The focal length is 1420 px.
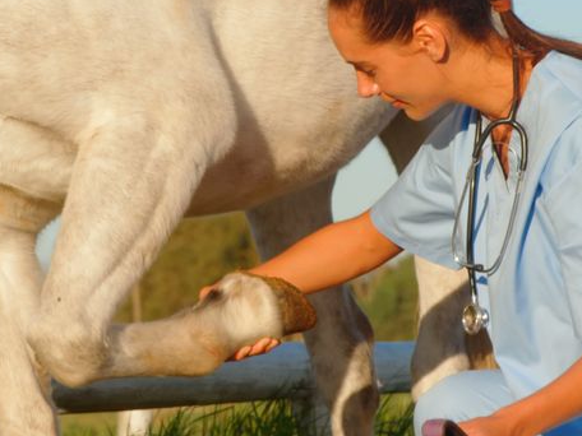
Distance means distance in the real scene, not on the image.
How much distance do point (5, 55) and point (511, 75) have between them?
3.57 feet

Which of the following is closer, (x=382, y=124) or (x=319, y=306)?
(x=382, y=124)

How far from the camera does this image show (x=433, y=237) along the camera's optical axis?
330 centimetres

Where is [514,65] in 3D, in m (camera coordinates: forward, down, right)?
(2.85, -0.31, 0.45)

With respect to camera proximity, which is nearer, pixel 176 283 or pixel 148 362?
pixel 148 362

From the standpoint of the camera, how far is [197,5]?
3391 mm

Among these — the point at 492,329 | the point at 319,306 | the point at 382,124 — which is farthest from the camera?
the point at 319,306

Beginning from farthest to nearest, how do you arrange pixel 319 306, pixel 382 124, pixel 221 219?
pixel 221 219 > pixel 319 306 > pixel 382 124

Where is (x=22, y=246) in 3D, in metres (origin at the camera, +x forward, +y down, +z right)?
(3.62, 0.07, -0.68)

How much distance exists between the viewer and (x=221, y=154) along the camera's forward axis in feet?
10.9

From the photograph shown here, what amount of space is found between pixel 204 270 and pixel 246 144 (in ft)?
115

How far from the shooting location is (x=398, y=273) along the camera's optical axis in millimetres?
26929

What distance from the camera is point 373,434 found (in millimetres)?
4700

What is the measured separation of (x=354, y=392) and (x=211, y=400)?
0.61 metres

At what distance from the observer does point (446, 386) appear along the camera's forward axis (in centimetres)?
317

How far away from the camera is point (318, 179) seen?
158 inches

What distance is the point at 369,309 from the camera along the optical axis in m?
14.4

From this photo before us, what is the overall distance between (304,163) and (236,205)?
0.22m

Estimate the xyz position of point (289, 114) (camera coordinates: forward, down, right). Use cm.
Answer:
(366, -27, 0)

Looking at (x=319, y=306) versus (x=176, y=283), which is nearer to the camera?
(x=319, y=306)

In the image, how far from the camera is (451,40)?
2.78 metres

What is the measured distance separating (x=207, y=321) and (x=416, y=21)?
2.72 ft

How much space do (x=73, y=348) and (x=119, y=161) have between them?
0.42 meters
